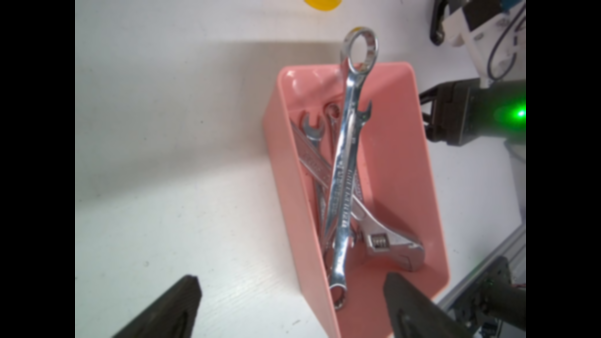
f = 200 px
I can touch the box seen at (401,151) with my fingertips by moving 130mm to the right, 1mm up and 161mm forward.
